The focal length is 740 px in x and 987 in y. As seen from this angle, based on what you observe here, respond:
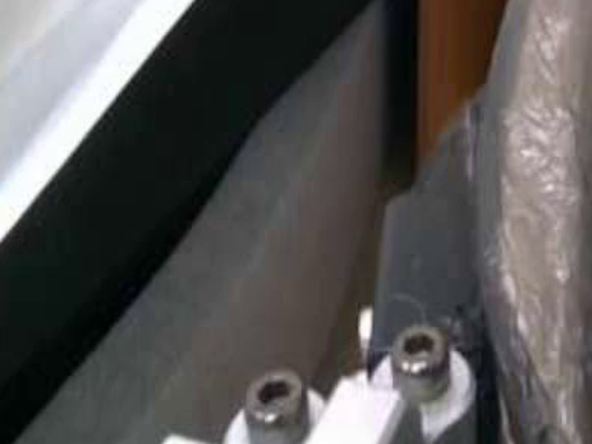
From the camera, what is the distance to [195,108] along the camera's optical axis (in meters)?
0.467

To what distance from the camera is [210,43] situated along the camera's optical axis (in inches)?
18.02

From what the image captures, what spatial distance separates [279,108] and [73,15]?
1.097 feet

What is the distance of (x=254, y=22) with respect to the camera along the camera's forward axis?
0.491 metres

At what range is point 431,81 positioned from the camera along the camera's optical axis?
0.683m

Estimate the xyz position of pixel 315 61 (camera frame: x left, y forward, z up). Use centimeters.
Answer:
(-1.7, 57.7, 9.2)

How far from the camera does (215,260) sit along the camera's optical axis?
1.549 ft

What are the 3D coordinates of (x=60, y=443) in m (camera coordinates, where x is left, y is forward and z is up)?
(0.112, 0.403, -0.080)

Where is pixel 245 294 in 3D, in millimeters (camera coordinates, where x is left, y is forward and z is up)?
(27, 470, -32)

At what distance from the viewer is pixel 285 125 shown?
0.549 m

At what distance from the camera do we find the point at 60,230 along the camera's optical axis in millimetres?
402

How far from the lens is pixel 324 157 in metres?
0.562

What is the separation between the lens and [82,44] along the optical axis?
23.3 centimetres

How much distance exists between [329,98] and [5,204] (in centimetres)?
35.6
